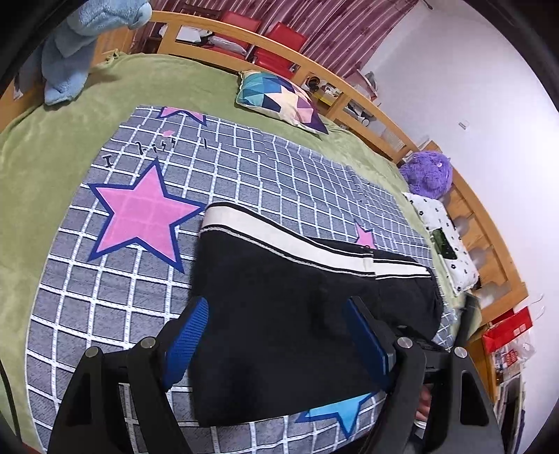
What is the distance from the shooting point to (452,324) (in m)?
0.523

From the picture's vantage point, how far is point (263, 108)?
0.602 meters

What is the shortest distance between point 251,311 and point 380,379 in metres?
0.175

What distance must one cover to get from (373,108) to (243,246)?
1.185 m

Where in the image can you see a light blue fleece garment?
(80, 42)

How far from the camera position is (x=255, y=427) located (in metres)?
0.166

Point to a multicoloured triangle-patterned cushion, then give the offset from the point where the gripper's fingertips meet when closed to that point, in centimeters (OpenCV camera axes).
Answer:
(279, 99), offset (1.2, -52.0, 48.8)

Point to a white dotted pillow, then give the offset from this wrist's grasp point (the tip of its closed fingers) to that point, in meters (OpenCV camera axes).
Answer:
[455,232], offset (1.154, -0.101, 0.906)

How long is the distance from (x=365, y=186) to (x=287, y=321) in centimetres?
64.2

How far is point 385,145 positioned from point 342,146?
591 millimetres

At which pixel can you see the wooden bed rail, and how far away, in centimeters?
(335,83), 82.6 centimeters

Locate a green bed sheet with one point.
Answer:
[42, 167]

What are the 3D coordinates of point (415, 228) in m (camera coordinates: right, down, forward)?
(0.629, -0.061, 0.830)

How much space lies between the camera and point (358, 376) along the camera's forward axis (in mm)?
241

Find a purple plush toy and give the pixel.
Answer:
(428, 172)

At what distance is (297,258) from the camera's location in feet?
0.932

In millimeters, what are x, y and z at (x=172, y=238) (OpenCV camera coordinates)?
(-130, -5, 248)

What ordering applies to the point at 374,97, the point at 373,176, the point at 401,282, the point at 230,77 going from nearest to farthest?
the point at 401,282, the point at 230,77, the point at 373,176, the point at 374,97

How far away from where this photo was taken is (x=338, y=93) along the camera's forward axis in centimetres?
152.7

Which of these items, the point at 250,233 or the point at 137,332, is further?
the point at 250,233

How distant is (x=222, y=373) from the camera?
17.5cm

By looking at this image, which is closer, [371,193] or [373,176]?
[371,193]

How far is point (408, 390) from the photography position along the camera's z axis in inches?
1.80
